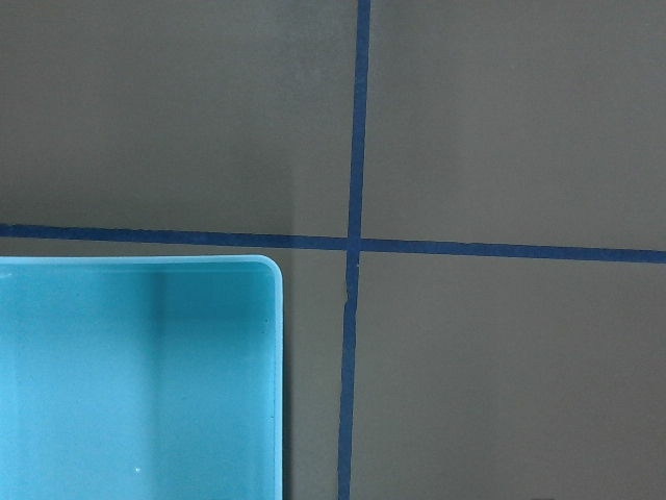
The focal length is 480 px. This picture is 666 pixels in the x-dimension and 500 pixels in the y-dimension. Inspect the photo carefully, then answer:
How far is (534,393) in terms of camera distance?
391 millimetres

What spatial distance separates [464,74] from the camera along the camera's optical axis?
39.6 cm

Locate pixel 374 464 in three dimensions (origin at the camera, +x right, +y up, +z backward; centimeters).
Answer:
(3.2, -17.3, -38.5)

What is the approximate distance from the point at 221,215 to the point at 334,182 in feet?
0.311

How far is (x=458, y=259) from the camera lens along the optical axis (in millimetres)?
392

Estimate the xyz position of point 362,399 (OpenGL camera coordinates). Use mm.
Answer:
(23, -121, -386)

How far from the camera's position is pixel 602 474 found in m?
0.391

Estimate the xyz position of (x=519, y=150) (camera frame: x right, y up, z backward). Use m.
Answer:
(0.152, 0.080, -0.396)

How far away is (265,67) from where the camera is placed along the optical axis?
0.390 m

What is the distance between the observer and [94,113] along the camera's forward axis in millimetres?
385

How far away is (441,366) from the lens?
1.277ft

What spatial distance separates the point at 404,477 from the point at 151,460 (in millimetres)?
200

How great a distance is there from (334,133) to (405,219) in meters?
0.090

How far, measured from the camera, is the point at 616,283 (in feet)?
1.297

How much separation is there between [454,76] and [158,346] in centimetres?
32.3

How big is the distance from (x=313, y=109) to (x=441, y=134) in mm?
106

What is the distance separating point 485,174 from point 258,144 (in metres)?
0.186

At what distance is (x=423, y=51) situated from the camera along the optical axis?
1.296 feet
